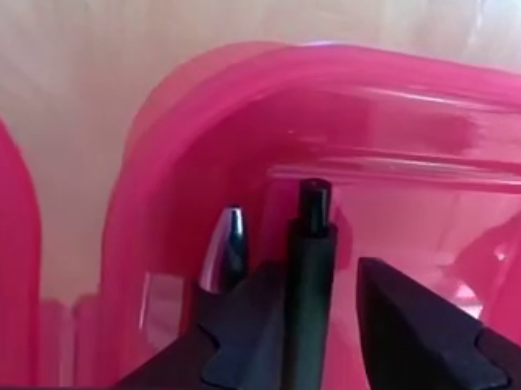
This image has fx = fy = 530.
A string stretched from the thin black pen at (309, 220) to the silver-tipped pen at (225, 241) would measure 1.7 cm.
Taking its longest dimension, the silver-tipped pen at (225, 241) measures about 1.6 cm.
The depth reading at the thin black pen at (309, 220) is 10.2 cm.
